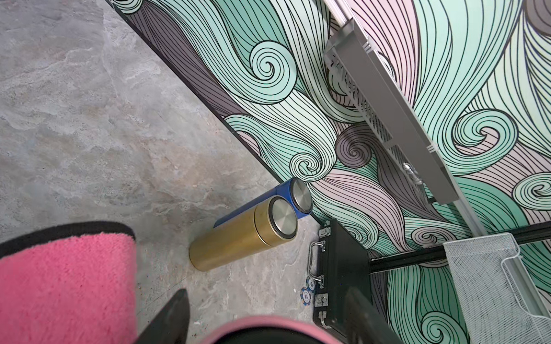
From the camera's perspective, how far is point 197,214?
0.487 metres

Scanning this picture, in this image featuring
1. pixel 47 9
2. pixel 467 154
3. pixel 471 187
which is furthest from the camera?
pixel 471 187

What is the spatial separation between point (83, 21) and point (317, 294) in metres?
0.818

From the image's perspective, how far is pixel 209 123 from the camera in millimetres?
617

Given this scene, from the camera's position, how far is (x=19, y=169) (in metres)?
0.312

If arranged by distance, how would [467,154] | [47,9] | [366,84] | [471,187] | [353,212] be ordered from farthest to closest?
[353,212] → [471,187] → [467,154] → [47,9] → [366,84]

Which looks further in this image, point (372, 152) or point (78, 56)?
point (372, 152)

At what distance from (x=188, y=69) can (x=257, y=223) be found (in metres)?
0.503

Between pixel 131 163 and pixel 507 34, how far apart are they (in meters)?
0.732

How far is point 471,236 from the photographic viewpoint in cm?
74.1

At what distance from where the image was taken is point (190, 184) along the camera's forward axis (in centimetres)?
50.2

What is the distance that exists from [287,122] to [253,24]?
0.249 m

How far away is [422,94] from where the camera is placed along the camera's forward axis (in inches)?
20.90

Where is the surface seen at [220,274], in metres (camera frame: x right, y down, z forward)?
(-0.112, 0.195, 0.470)

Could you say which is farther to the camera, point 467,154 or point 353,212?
point 353,212

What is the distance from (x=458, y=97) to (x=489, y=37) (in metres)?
0.113

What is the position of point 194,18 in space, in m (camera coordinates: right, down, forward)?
(-0.201, -0.355, 0.553)

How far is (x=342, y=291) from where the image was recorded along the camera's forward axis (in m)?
0.637

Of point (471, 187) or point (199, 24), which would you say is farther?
point (471, 187)

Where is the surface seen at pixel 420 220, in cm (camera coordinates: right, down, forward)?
(46.4, 14.6, 76.1)

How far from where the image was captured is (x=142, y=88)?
51.2 cm

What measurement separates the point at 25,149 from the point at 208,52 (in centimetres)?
42.3

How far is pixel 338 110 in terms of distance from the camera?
615mm
